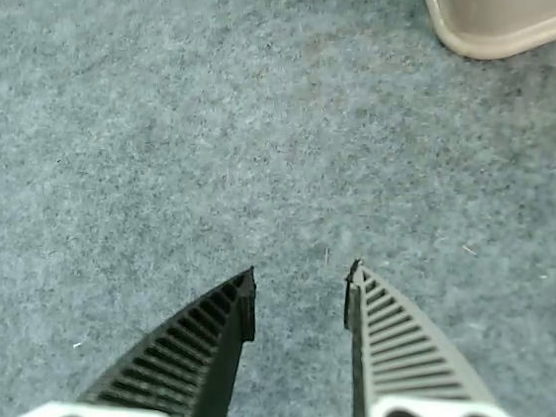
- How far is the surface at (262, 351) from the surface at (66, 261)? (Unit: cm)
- approx. 9.1 cm
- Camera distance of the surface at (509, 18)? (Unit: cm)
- approx. 12.9 cm
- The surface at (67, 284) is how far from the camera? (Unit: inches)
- approx. 6.9 in
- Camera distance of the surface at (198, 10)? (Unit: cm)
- approx. 18.1 cm
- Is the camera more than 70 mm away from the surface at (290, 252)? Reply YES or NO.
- YES
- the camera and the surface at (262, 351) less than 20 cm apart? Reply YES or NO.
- YES
